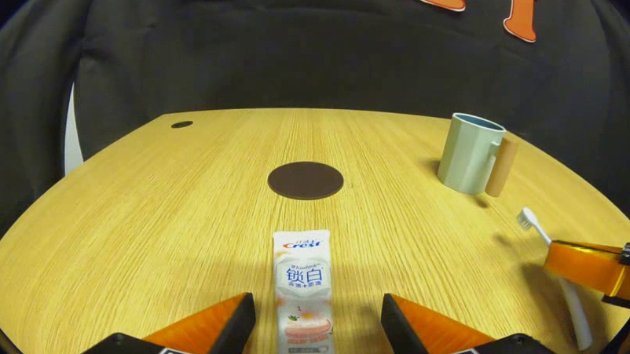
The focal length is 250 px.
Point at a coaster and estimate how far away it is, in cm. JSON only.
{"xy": [304, 180], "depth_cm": 33.2}
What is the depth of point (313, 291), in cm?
17.2
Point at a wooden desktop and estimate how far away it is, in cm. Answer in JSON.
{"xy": [146, 231], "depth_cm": 22.0}
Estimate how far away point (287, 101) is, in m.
0.652
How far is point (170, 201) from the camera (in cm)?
27.2
